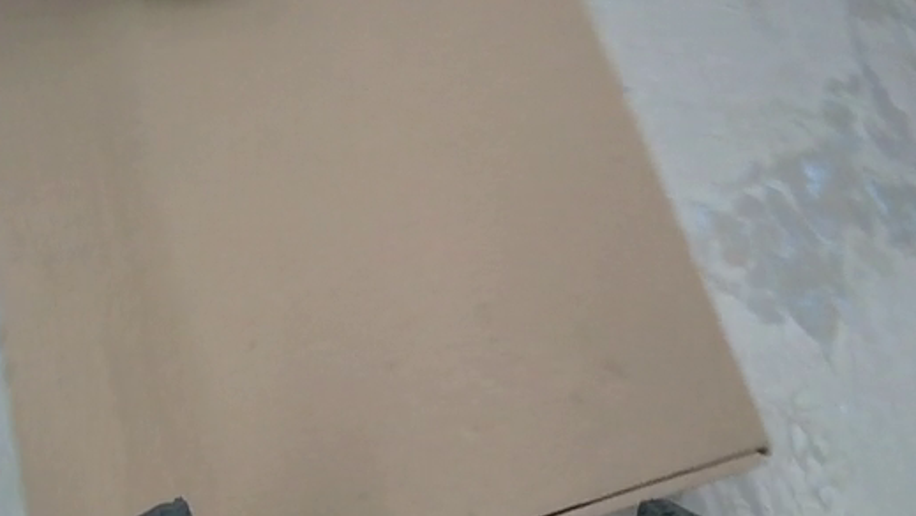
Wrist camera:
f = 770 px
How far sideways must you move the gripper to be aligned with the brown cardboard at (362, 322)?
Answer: 0.019 m left
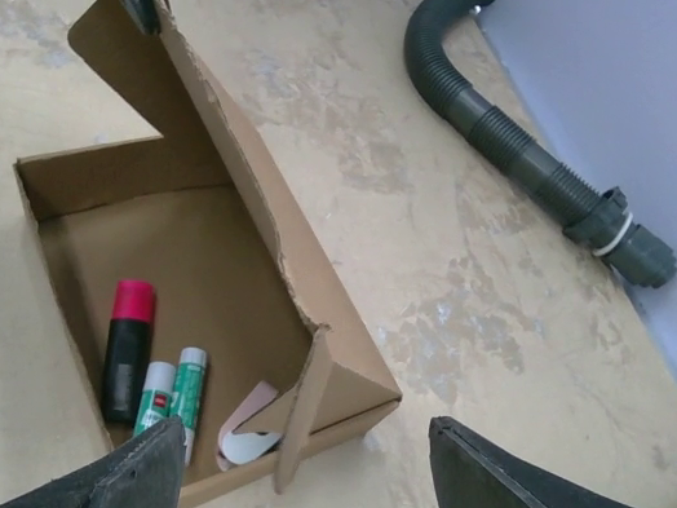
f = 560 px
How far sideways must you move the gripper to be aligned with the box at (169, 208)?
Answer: 0.122 m left
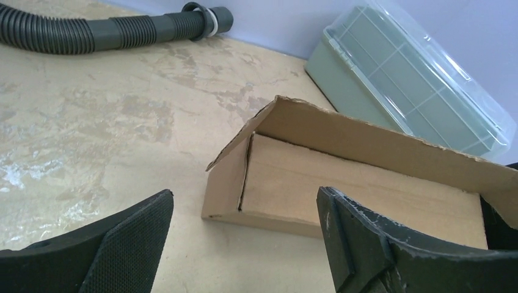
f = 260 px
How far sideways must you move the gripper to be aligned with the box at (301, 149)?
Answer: 0.041 m right
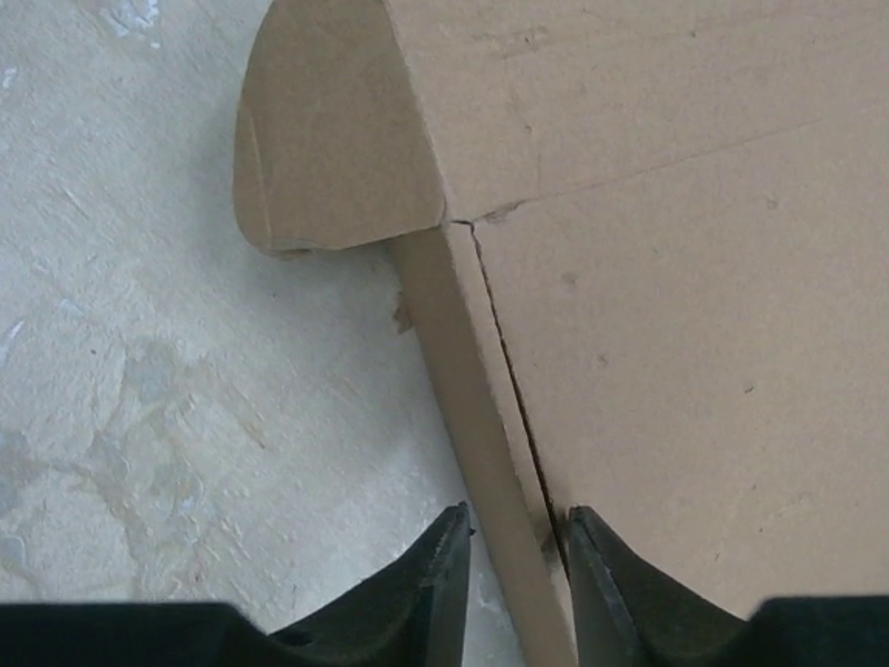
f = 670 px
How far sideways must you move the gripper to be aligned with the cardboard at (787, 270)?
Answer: 0.066 m right
